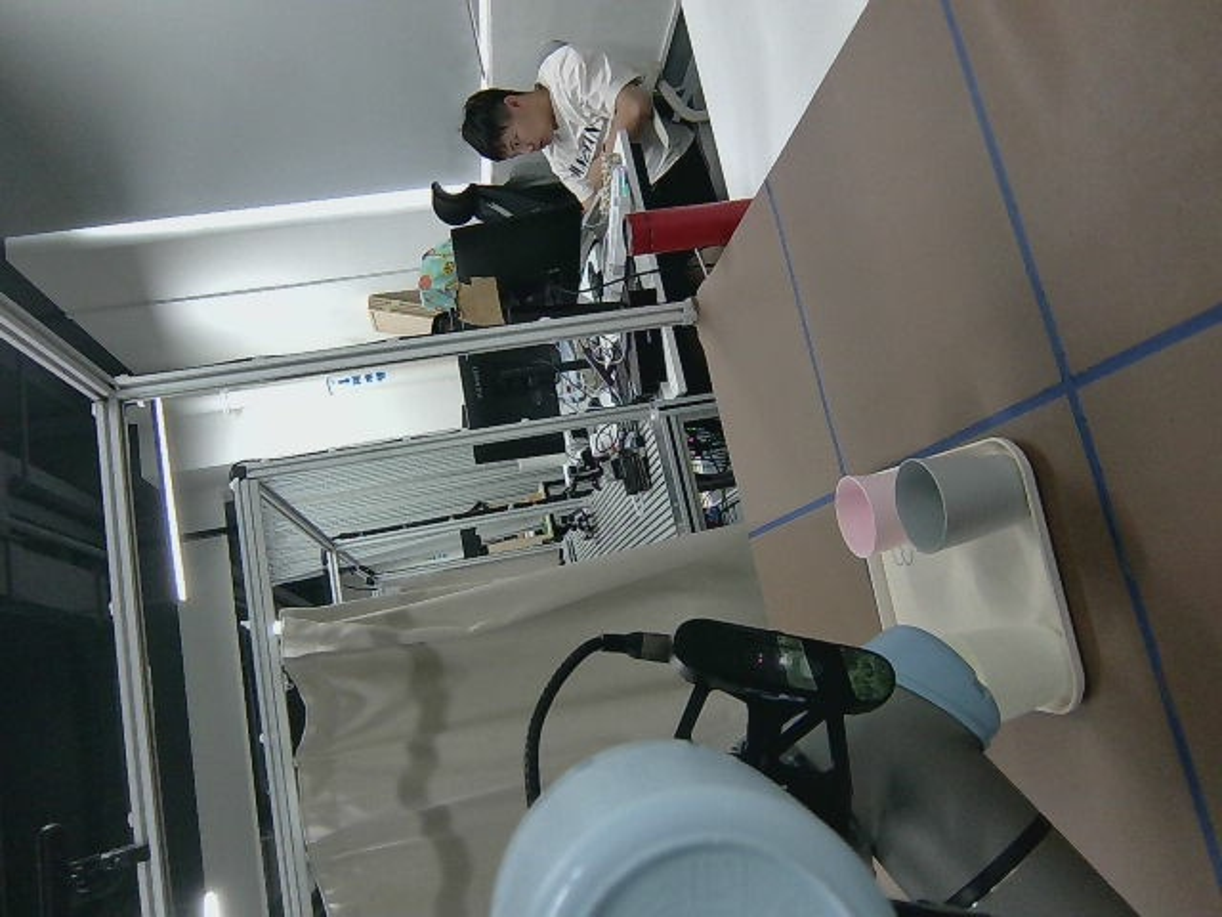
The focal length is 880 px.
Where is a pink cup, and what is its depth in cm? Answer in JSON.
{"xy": [871, 530], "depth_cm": 78.5}
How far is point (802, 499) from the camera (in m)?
1.15
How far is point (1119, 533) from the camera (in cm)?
60.4
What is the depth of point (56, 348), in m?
1.11
